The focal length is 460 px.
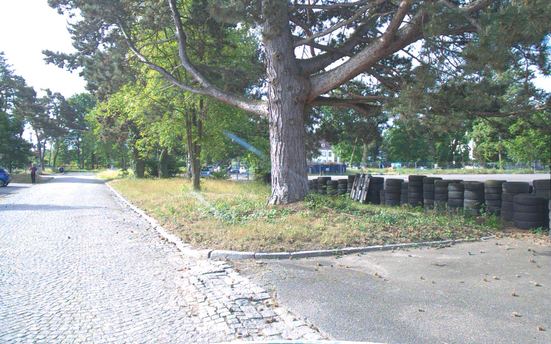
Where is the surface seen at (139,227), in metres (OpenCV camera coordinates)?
(-3.68, 1.46, 12.17)

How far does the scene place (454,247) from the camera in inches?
331

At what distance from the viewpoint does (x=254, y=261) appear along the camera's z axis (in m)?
7.04

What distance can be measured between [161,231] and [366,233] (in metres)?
5.15

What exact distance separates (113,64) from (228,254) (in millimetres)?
10207

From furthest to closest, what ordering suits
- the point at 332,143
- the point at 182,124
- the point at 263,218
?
the point at 182,124
the point at 332,143
the point at 263,218

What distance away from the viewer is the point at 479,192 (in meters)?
13.4

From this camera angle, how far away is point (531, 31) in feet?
15.7

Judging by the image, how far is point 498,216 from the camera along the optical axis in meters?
12.8

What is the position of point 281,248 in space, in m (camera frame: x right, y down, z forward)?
(0.03, 1.28, 7.85)

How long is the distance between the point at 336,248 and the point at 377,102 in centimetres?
547

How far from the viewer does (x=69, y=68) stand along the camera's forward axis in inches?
1383

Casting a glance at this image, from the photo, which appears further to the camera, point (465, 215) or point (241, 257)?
point (465, 215)

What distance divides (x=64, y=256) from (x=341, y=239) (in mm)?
4856

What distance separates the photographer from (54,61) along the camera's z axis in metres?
35.5

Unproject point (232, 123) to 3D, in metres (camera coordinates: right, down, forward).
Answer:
(-2.61, -2.39, 25.44)

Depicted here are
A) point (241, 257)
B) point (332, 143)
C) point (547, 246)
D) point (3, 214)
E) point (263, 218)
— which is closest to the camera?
point (241, 257)

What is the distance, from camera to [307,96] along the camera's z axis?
11638 mm

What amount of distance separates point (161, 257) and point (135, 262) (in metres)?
0.69

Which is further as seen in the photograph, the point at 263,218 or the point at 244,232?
the point at 263,218

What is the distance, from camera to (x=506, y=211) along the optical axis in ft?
41.0

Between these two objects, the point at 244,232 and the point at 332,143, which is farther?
the point at 332,143

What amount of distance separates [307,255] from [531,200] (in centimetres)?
612
